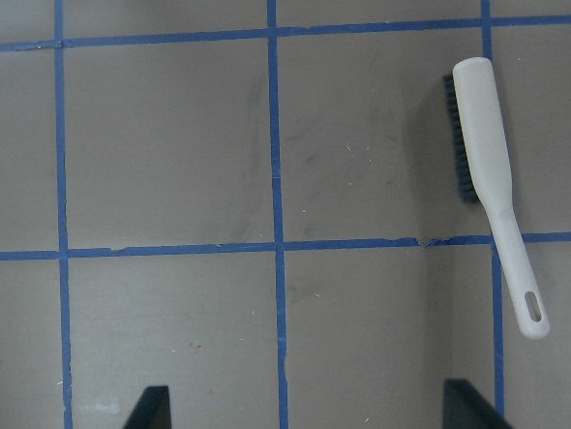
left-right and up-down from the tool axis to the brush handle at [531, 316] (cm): right 22, then down 5
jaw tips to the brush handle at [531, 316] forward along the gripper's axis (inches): 10
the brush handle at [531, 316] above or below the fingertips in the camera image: above
